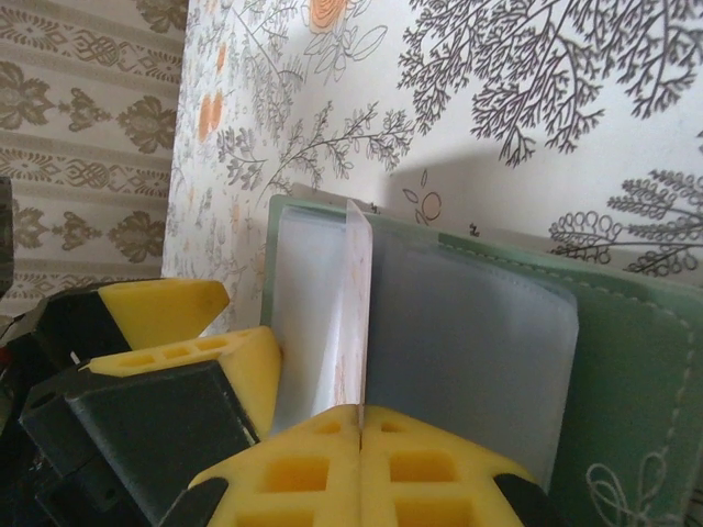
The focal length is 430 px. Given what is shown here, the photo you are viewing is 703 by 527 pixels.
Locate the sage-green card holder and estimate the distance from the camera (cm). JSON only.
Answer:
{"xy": [626, 373], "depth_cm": 6.7}

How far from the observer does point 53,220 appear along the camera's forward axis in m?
0.500

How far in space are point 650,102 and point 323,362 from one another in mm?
110

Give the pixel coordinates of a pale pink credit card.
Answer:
(357, 296)

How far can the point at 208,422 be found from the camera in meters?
0.124

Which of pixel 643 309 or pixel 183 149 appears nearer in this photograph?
pixel 643 309

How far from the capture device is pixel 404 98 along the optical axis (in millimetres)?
125

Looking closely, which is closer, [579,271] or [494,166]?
[579,271]

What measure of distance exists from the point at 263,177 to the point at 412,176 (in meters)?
0.123

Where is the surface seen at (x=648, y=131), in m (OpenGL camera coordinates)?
(0.048, 0.022, -0.069)

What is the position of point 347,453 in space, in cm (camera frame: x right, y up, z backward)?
(-0.1, -3.1, -7.0)

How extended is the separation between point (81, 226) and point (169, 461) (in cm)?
49.6

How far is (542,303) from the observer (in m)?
0.076

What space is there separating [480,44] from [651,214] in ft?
0.189

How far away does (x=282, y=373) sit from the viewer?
16.1cm

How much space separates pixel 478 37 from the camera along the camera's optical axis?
10.2 centimetres

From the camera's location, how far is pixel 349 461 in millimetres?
67

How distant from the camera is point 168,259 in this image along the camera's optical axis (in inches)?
18.20
